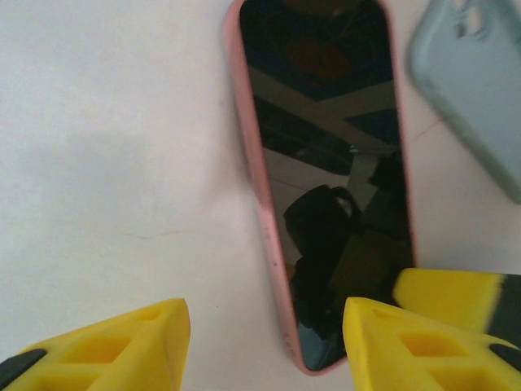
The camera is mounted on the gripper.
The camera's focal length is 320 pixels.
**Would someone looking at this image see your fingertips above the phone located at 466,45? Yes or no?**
no

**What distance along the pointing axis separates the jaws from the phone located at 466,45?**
0.118 metres

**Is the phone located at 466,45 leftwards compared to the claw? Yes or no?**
no

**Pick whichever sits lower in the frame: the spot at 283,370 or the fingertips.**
the spot at 283,370

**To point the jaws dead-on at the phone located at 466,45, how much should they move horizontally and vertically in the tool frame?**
right 0.107 metres / up 0.071 metres

